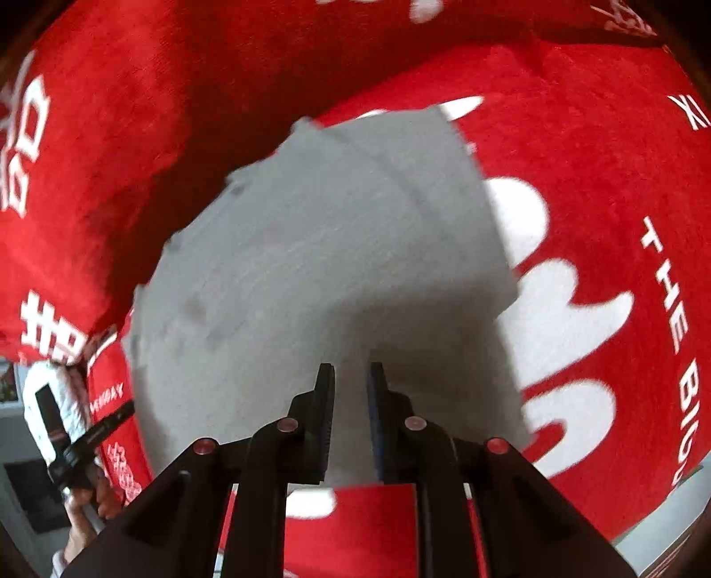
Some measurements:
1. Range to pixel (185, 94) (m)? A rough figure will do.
It's roughly 0.13 m from the lens.
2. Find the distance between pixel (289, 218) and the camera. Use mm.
Pixel (289, 218) sits about 205 mm away.
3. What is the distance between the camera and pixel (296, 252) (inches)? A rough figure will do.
Around 8 in.
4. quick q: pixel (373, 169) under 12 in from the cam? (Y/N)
Y
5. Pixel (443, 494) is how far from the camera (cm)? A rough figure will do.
Estimated at 5 cm.
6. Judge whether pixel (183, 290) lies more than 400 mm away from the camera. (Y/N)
N
